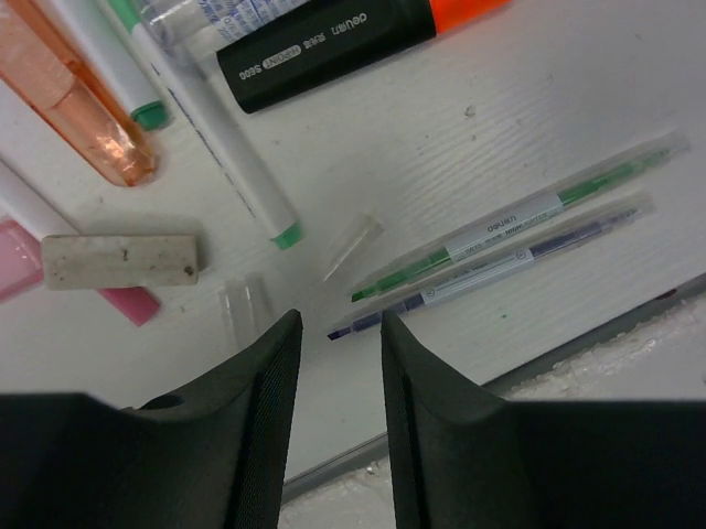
teleop here, will the grey eraser located at (99, 261) fit between the pads at 0.05 m open? Return a boolean.

true

Based on this photo, what's the distance between the green pen located at (499, 226) and the grey eraser located at (99, 261)?

0.155 m

What's the z-distance of the grey-blue pen located at (481, 274) from the camera?

0.179 m

How far off is the green pen located at (499, 226) from whoever took this picture?

0.172 m

